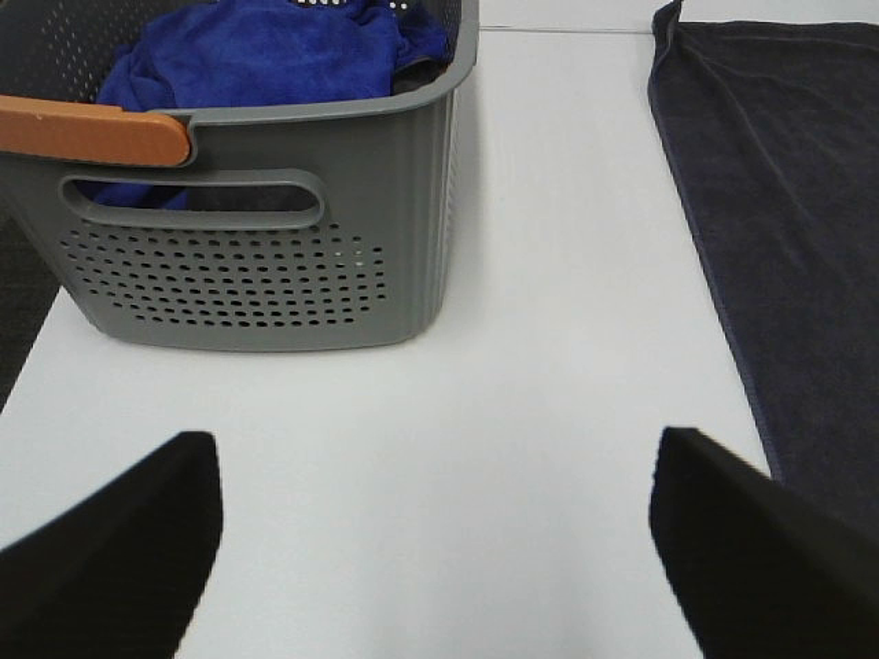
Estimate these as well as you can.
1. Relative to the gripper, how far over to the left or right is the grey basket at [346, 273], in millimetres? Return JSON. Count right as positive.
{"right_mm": -46}
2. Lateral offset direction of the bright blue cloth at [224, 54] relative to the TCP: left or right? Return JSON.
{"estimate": "left"}
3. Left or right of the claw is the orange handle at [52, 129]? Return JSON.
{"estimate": "left"}
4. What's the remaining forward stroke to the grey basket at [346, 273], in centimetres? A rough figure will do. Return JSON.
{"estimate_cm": 25}
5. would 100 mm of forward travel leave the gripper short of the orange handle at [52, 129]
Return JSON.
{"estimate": true}
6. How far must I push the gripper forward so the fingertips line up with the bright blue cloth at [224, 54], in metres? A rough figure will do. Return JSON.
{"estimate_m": 0.39}
